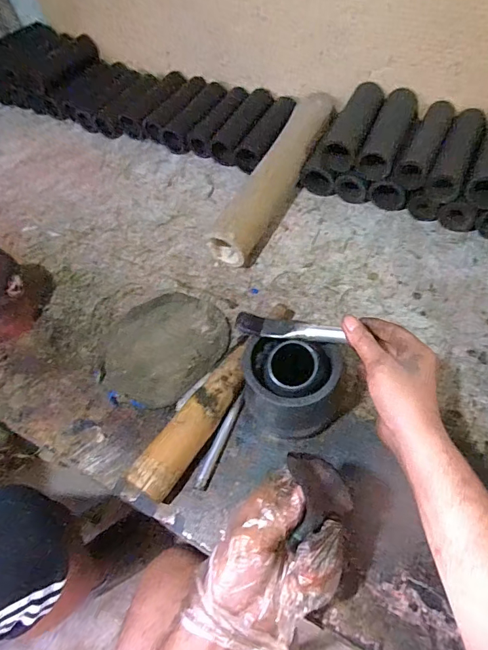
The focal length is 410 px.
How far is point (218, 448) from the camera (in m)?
0.47
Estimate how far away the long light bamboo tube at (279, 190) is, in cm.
70.3
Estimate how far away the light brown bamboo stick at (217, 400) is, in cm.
49.7
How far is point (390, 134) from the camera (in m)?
0.65
